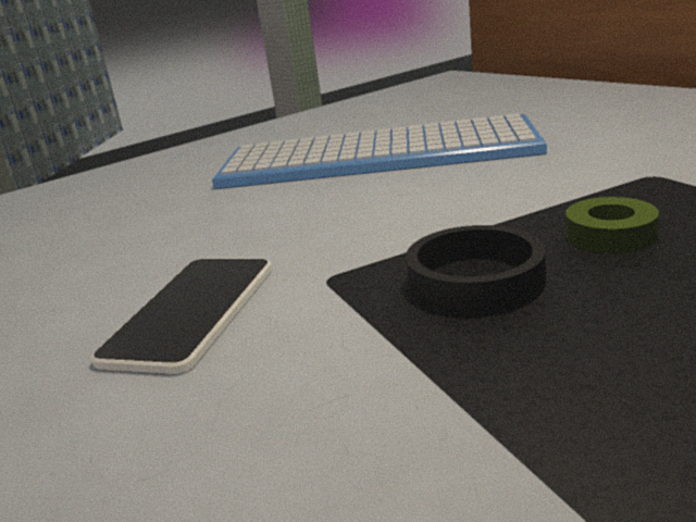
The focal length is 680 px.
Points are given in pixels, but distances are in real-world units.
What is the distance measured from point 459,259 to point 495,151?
24.4cm

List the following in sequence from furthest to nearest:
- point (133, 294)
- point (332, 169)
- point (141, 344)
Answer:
point (332, 169) → point (133, 294) → point (141, 344)

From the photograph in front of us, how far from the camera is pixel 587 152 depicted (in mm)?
696

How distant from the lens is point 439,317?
1.424 feet

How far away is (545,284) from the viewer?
454 millimetres

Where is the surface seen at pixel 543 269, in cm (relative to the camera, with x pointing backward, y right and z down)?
(-44.1, 12.6, 0.5)

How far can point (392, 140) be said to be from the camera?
0.784m

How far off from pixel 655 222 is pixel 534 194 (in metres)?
0.139

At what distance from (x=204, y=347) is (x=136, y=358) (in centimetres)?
4.3

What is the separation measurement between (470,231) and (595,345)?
13.9 centimetres

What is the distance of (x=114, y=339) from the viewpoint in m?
0.443

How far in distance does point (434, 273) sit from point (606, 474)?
0.174 m

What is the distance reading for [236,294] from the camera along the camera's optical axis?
483mm

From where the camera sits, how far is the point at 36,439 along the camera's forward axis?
367 millimetres

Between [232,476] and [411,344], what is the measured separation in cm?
13.8

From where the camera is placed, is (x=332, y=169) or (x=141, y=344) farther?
(x=332, y=169)

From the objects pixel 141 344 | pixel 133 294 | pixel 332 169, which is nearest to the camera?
pixel 141 344

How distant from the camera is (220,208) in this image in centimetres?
68.8

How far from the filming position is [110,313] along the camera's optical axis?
498mm

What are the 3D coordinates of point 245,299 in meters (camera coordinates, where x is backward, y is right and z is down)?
(-0.483, -0.074, 0.028)

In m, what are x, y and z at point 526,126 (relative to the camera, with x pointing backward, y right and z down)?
(-0.752, 0.196, -0.148)
